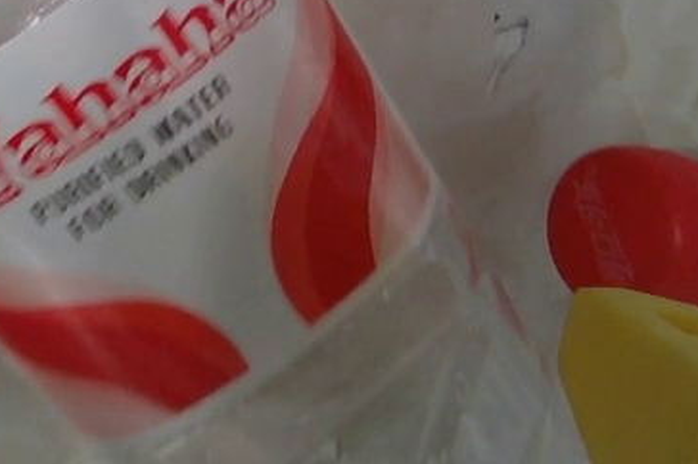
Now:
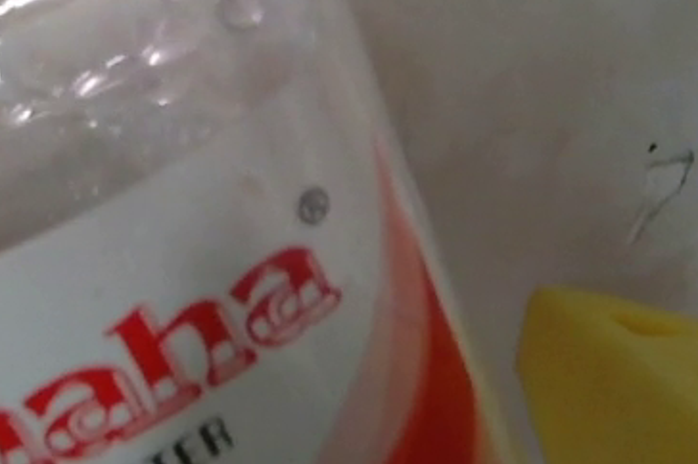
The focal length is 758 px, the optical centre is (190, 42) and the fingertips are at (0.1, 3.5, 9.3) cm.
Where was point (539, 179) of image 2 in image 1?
[416, 48]
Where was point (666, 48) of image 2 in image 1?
out of view
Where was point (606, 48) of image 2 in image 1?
out of view
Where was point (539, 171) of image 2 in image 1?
[415, 42]
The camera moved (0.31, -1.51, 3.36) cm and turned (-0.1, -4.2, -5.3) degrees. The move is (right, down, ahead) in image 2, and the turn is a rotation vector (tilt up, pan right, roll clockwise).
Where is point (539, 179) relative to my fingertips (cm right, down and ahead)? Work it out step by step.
Match in image 1: (416, 48)
Lens distortion: small
With the camera's turn undone = (416, 48) rotated by (0.1, 4.2, 5.3) degrees = (476, 71)
Shift in y = 71 - 179 = -108 px
Pixels from centre = 71 - 42 = 29 px
Depth = (focal length * move down - pixels from centre * move ahead) / shift = (758 * (-1.51) - 29 * 3.36) / (-108) = (-1144.58 - 97.44) / (-108) = -1242.02 / (-108) = 11.5 cm
Right of the camera = (x - centre x) * depth / focal length = (539 - 190) * 11.5 / 758 = 5.3 cm
Down from the camera = (y - centre y) * depth / focal length = (179 - 42) * 11.5 / 758 = 2.1 cm
Offset = (right, down, depth) - fingertips = (5.3, 2.1, 11.5) - (0.1, 3.5, 9.3) = (5.2, -1.4, 2.2) cm
If I closed now, would that point be between the fingertips? no
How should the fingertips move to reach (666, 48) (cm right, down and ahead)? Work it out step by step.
Match in image 1: out of view, so can't triangulate
Depth ≈ 11.0 cm
Right of the camera = (x - centre x) * depth / focal length = (666 - 190) * 11.0 / 758 = 6.9 cm
Down from the camera = (y - centre y) * depth / focal length = (48 - 42) * 11.0 / 758 = 0.1 cm
Offset = (right, down, depth) - fingertips = (6.9, 0.1, 11.0) - (0.1, 3.5, 9.3) = (6.8, -3.4, 1.7) cm
If I closed now, would that point be between the fingertips? no
